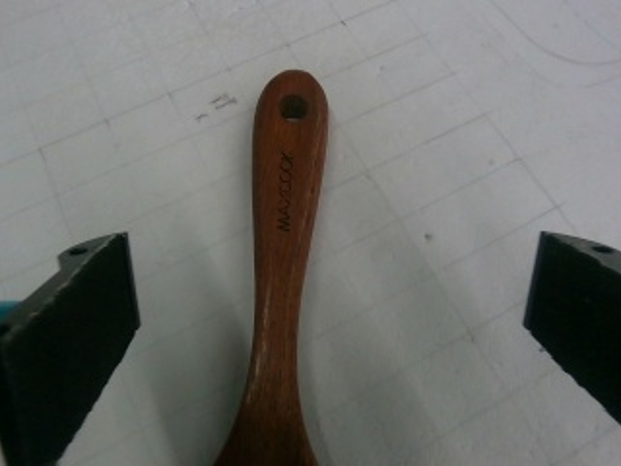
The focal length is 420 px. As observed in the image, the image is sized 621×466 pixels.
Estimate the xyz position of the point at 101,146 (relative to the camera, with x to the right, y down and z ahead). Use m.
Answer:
(-0.071, -0.029, 0.139)

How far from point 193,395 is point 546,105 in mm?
150

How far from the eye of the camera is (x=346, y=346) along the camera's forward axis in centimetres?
12.2

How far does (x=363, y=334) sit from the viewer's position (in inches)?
4.86

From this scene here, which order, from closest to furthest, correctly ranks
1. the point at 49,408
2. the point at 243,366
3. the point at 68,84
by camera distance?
1. the point at 49,408
2. the point at 243,366
3. the point at 68,84

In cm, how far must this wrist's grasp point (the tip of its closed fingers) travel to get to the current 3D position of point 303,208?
1.6

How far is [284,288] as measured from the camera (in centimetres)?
11.5

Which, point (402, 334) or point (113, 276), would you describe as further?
point (402, 334)

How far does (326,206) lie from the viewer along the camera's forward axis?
0.445 feet

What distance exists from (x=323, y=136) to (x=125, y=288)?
75 millimetres

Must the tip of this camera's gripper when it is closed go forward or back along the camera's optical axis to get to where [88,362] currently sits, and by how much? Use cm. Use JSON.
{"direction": "back", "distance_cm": 4.2}

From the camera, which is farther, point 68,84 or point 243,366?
point 68,84

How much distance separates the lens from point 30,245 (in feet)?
0.416

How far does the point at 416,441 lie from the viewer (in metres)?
0.115

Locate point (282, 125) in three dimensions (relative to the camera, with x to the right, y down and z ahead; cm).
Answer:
(-0.9, -3.3, 12.8)

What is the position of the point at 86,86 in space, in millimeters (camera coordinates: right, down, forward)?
(-80, -53, 146)

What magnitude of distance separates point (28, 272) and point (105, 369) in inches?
2.76

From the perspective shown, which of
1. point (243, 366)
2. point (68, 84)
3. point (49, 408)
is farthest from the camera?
point (68, 84)

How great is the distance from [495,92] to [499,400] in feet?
0.336

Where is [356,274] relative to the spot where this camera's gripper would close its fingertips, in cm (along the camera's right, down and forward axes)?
(1.2, 0.6, 1.6)

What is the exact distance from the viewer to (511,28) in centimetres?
16.2

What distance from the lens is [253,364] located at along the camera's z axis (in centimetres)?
11.0

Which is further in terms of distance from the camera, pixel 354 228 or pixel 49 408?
pixel 354 228

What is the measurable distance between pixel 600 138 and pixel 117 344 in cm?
16.1

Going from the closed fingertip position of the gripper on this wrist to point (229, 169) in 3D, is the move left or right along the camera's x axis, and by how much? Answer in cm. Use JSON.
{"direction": "left", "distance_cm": 2.9}

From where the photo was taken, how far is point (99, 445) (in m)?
0.111

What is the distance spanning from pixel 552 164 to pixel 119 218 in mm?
143
